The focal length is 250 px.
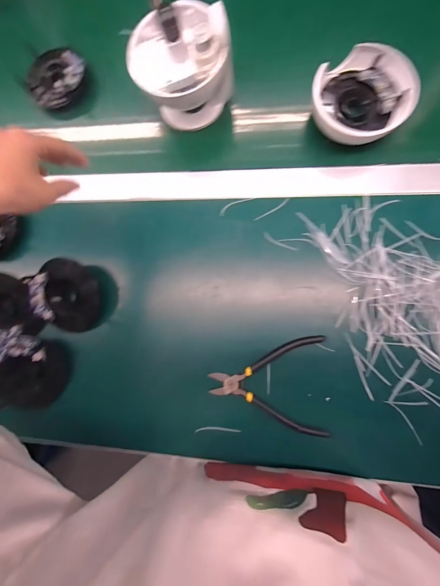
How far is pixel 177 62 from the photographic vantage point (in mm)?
302

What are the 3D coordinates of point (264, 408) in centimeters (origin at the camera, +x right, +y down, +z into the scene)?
(5.4, 14.0, 30.2)

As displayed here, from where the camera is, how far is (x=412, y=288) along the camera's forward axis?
30.3cm

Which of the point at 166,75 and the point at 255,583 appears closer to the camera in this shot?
the point at 255,583

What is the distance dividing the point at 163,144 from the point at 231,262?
223 mm

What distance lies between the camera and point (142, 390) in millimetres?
357

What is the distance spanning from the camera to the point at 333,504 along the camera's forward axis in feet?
0.67

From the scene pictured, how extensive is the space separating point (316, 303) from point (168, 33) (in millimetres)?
358

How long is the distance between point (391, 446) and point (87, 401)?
393 millimetres

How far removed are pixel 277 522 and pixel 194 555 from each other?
0.06 metres

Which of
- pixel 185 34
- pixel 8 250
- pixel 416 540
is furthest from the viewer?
pixel 8 250

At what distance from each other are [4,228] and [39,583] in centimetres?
40.0

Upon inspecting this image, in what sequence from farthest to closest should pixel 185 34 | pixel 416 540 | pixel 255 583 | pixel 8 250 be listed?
1. pixel 8 250
2. pixel 185 34
3. pixel 416 540
4. pixel 255 583

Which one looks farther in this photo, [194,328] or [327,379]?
[194,328]

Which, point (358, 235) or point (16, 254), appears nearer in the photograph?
point (358, 235)

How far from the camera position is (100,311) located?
349 mm

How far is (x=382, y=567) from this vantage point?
0.529 feet

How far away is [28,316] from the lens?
34.7 cm

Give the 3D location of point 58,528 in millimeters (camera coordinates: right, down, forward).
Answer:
(-123, 180, 189)

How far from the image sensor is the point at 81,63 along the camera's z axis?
0.39 meters

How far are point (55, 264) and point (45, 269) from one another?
0.056ft

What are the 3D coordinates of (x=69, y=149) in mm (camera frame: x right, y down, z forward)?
(-155, -148, 256)

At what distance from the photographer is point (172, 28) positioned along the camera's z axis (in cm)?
27.8
